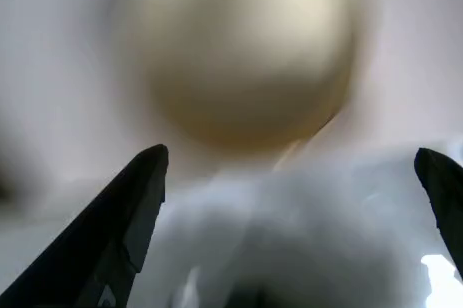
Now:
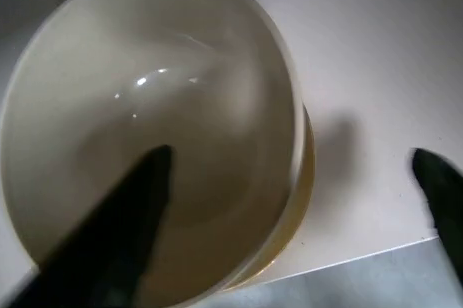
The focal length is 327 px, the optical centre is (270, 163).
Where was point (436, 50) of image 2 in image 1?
out of view
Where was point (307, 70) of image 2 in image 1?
out of view
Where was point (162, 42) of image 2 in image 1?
out of view
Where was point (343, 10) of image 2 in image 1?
out of view
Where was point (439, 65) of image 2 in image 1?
out of view
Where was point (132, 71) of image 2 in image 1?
out of view
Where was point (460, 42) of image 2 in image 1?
out of view
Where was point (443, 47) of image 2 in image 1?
out of view
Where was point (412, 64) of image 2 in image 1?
out of view
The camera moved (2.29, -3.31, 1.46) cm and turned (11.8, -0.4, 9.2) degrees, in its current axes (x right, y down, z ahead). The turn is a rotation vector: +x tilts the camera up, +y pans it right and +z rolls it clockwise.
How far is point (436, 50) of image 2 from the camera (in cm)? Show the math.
In image 1: out of view, so can't triangulate
Depth by eye ≈ 15.4 cm
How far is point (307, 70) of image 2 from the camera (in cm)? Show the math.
In image 1: out of view, so can't triangulate
Depth by eye ≈ 16.9 cm
